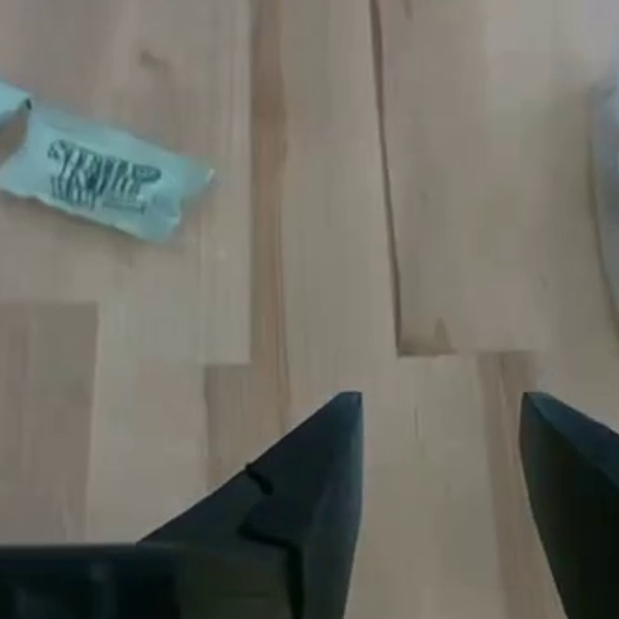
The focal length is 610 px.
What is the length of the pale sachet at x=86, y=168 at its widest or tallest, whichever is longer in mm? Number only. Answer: 52
